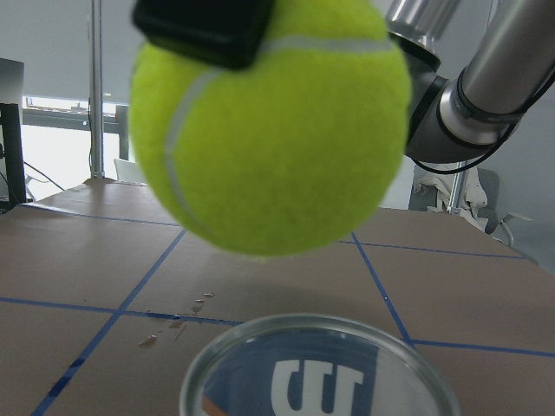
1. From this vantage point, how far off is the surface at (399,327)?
about 23.3 in
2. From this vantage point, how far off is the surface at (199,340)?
about 20.0 in
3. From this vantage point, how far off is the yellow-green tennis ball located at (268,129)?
about 3.3 in
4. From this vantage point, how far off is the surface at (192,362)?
about 18.2 in
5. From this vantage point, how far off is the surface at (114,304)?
about 22.4 in
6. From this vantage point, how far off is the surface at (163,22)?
about 3.0 in
